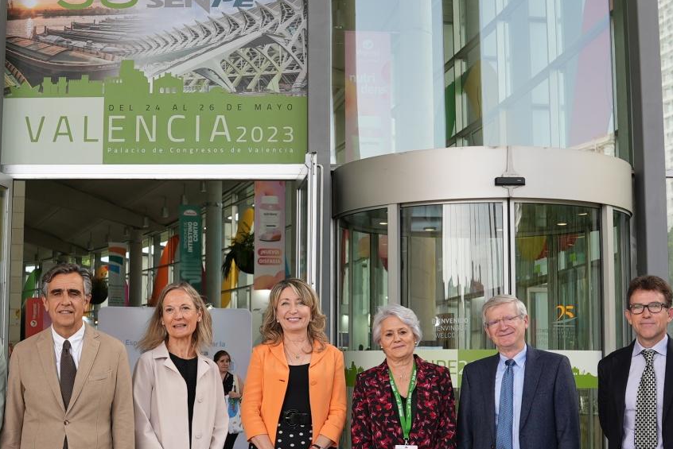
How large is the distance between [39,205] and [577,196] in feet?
38.7

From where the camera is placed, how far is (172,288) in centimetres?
458

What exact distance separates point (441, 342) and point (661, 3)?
372 centimetres

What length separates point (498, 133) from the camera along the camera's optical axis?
9.67m

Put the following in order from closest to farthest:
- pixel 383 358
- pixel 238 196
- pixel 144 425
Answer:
pixel 144 425 < pixel 383 358 < pixel 238 196

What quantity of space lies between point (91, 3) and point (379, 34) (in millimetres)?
2454

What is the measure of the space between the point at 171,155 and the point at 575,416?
17.9ft

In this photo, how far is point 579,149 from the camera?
931cm

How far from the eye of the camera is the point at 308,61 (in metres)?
9.49

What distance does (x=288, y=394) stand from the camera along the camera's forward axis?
15.4 ft

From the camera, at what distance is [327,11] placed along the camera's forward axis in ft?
31.4

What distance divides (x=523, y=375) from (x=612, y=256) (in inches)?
171

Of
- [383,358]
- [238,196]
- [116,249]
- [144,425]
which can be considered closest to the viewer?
[144,425]

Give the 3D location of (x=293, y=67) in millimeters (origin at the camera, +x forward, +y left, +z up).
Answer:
(9703, 362, 1312)

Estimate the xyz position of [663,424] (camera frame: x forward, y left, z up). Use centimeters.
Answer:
(452, -125, -77)

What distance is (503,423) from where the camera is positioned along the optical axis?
471cm

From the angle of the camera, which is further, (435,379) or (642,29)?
(642,29)

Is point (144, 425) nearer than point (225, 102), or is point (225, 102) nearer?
point (144, 425)

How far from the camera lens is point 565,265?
8689 millimetres

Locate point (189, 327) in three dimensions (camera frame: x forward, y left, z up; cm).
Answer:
(457, 59, -41)

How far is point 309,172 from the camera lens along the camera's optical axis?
8.64 meters

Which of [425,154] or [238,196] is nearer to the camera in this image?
[425,154]

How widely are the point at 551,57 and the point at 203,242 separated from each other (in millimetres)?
6611
